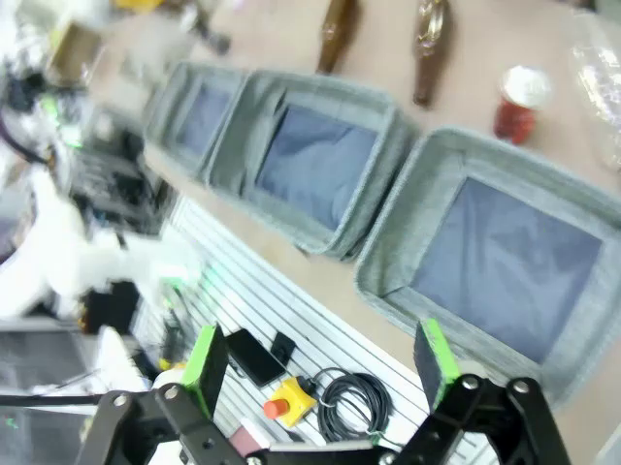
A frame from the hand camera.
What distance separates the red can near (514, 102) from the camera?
roughly 294 mm
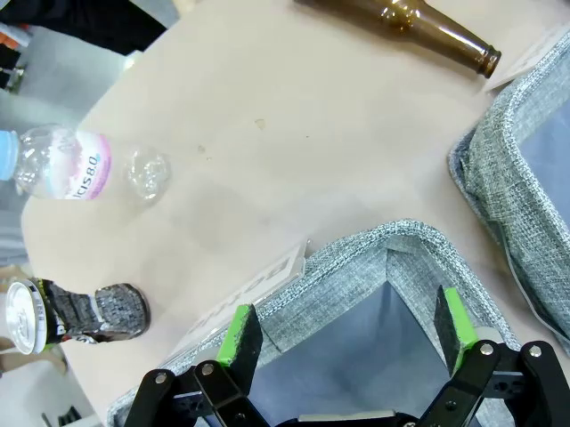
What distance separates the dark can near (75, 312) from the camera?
roughly 212 mm
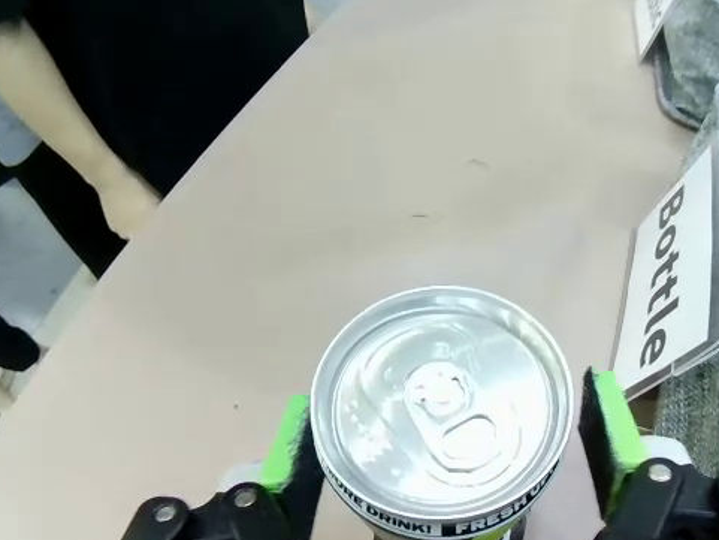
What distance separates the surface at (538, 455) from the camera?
roughly 100 mm
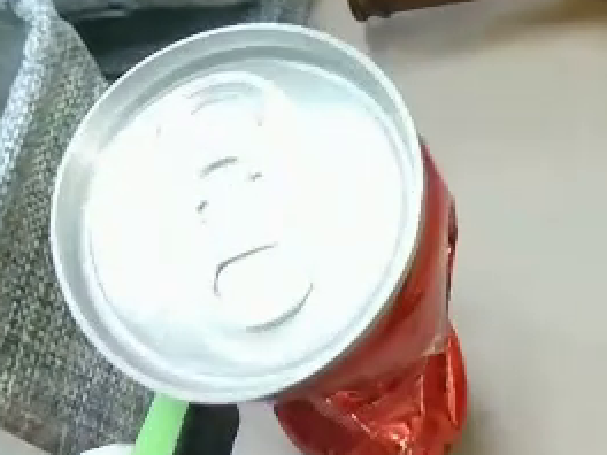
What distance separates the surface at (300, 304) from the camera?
roughly 102 mm
